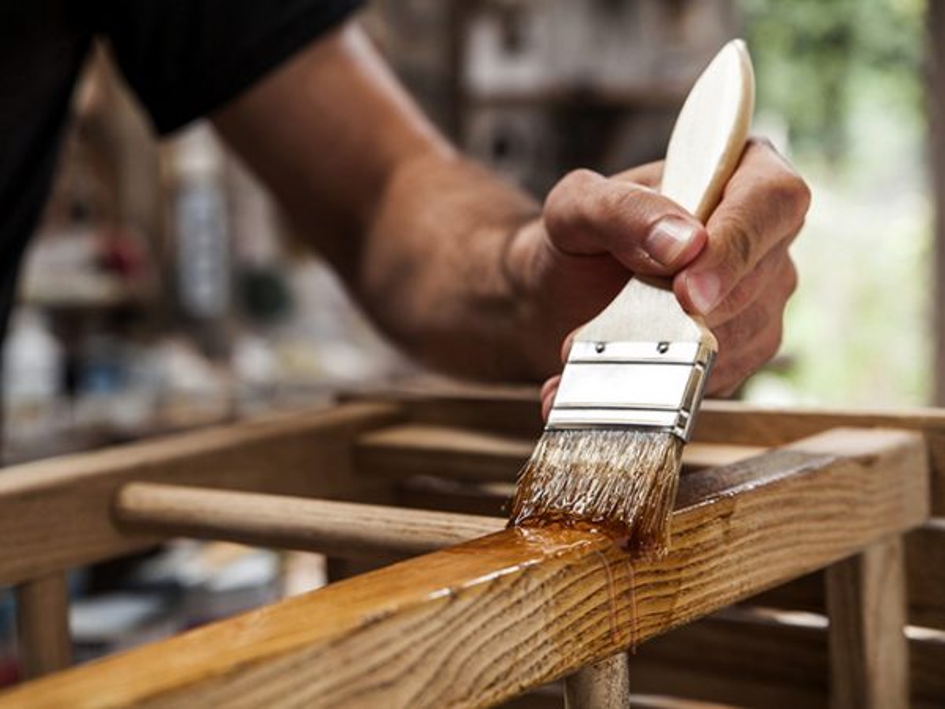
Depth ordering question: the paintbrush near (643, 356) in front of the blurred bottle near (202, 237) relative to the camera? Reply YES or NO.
YES.
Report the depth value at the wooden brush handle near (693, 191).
I'd say 77.6 centimetres.
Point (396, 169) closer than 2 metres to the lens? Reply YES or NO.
YES.
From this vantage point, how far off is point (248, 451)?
The depth is 96.0 centimetres.
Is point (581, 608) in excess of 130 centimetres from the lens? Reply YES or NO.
NO.
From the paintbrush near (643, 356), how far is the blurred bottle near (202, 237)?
Around 191.0 centimetres, point to point.
